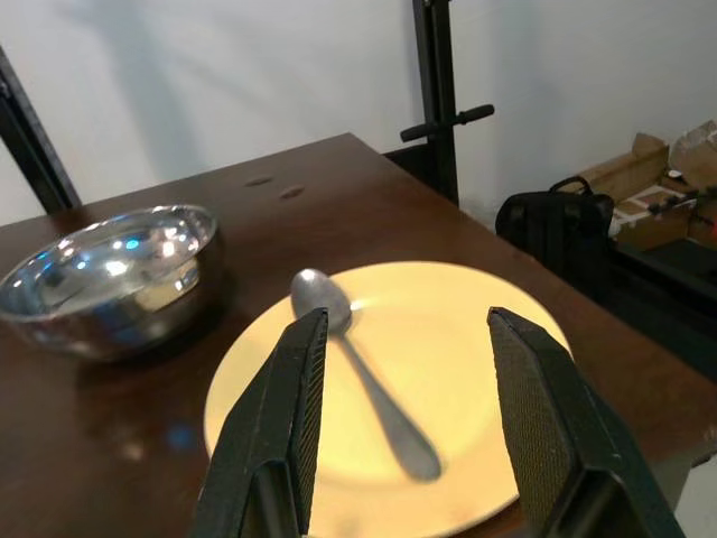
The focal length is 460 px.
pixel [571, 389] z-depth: 77 millimeters
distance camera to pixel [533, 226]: 1093 millimeters
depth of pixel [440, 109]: 1005 millimeters
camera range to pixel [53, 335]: 286 millimeters
